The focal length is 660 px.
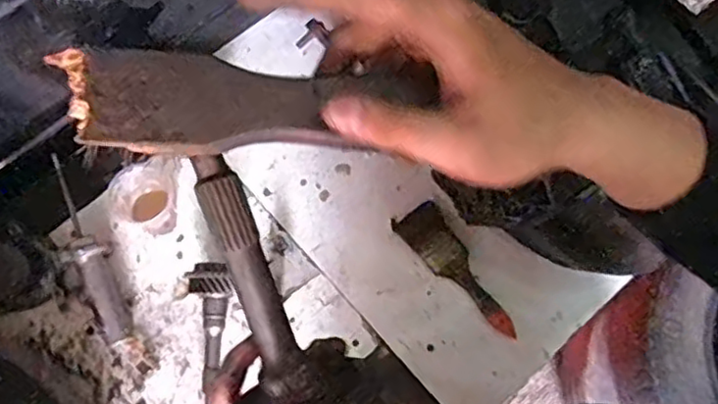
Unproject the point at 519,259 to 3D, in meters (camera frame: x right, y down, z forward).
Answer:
(0.183, 0.066, 0.755)

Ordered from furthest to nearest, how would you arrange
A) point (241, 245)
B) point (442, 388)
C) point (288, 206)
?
1. point (288, 206)
2. point (442, 388)
3. point (241, 245)

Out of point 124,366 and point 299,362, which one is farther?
point 124,366

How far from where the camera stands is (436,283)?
29.78 inches

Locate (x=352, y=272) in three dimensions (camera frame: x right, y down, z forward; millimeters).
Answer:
(-7, 81, 765)

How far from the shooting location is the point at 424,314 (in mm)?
747

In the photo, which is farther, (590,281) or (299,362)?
(590,281)

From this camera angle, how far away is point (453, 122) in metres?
0.28

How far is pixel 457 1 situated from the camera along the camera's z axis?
275 millimetres

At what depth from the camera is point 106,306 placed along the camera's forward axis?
0.74m

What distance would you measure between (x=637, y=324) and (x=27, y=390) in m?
0.77

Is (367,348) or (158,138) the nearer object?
(158,138)

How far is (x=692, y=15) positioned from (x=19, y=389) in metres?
0.73

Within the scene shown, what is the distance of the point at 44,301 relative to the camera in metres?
0.74

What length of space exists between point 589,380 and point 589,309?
0.51 metres

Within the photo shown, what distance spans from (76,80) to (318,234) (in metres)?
0.52

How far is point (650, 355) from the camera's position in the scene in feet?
2.97

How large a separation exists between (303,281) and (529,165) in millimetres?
505

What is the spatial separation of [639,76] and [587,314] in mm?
282

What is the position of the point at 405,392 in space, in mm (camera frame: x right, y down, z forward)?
(50, 206, 713)

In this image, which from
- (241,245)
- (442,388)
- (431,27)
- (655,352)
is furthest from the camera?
(655,352)

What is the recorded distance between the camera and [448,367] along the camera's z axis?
723 millimetres

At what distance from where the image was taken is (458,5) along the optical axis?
0.903 feet
